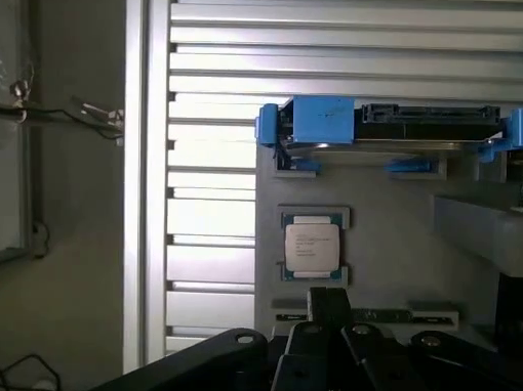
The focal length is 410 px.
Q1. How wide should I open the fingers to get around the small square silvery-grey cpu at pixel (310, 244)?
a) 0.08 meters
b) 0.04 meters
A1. b

